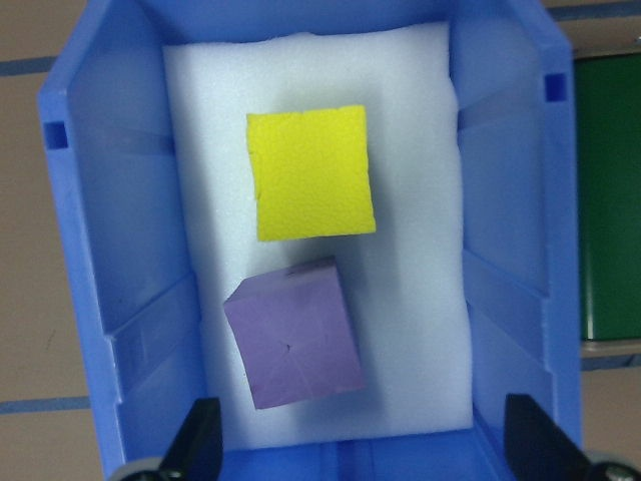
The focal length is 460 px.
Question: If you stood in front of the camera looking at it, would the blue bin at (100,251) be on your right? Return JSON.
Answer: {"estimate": "yes"}

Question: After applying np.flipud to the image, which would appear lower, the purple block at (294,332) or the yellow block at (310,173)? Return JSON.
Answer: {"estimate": "the yellow block"}

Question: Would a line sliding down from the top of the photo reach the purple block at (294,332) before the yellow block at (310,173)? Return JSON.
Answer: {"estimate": "no"}

